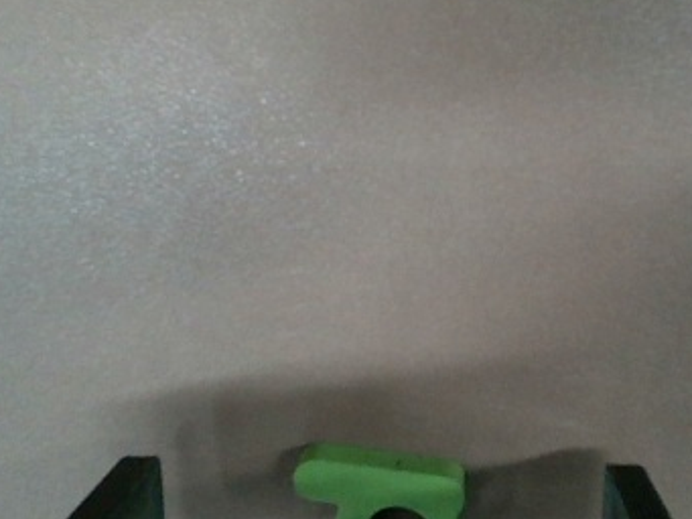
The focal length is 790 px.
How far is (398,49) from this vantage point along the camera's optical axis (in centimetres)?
14.0

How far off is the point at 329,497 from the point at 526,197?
68 mm

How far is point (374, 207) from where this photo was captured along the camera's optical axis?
0.147 metres

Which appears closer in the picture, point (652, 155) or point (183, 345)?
point (652, 155)

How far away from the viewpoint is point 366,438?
0.518 feet

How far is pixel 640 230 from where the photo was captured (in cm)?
14.1

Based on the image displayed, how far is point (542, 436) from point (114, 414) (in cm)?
8.5

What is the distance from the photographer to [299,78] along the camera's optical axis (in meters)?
0.143

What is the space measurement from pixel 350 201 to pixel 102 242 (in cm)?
4.8

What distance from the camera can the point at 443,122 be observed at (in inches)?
5.58

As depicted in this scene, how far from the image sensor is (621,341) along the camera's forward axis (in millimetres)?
146

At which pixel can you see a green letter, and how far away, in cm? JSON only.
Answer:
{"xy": [380, 509], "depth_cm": 15.9}

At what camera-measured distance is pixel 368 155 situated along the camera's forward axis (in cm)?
14.5

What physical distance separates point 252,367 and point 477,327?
4.4 centimetres

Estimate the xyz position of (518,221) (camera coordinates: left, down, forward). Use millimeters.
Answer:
(-32, -7, 144)

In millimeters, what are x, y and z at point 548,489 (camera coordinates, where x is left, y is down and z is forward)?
(-40, 46, 155)
